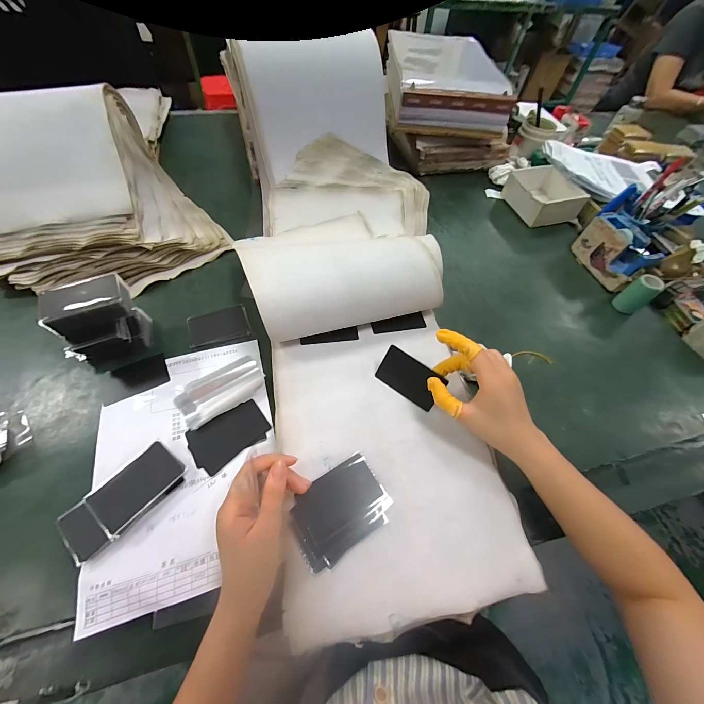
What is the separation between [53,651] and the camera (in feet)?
0.939

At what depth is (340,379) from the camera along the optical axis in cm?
40.5

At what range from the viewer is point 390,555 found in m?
0.300

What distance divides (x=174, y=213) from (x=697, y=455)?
37.14 inches

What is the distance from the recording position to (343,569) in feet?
0.960

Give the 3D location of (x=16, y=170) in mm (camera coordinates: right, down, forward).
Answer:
(-523, -282, 469)

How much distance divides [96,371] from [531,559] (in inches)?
23.03

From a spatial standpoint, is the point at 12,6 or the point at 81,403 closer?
the point at 81,403

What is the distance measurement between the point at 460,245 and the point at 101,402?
671 mm

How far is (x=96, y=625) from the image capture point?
28.7cm

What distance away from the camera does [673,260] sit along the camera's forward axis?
56.7 centimetres

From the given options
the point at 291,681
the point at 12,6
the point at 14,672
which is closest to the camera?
the point at 14,672

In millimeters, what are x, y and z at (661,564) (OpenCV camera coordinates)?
(308, 211, 299)

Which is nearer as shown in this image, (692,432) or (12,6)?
(692,432)

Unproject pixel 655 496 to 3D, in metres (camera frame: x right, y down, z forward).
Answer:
(0.396, 0.189, 0.394)

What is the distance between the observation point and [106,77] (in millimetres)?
849

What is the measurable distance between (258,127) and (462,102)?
446 mm

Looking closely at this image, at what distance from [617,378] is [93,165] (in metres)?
0.906

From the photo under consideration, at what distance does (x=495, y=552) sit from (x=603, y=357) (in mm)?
386

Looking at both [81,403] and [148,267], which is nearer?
[81,403]

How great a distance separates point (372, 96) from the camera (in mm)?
572

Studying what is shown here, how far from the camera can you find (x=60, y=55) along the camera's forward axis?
749mm

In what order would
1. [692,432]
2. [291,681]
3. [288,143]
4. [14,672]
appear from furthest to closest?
[288,143], [692,432], [291,681], [14,672]
